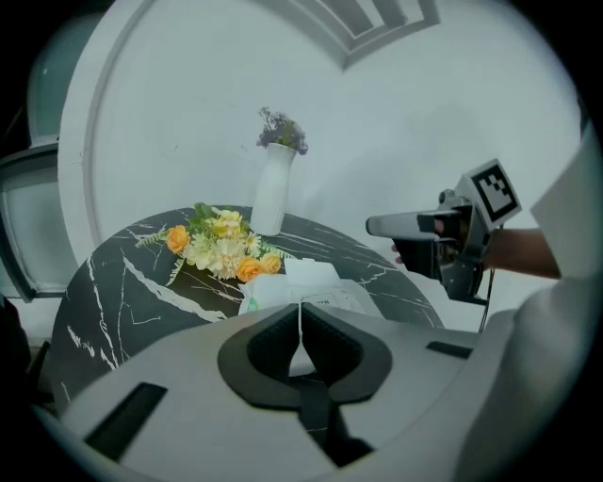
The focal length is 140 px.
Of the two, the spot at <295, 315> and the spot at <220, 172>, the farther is the spot at <220, 172>.
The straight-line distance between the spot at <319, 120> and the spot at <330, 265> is 768 mm.
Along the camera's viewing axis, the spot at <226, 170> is 474 mm out.
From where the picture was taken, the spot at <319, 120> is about 616 mm away.
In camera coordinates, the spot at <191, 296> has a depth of 158 mm.
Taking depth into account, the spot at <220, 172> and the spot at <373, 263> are 634 mm apart.
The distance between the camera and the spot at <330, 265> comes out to 246 mm.
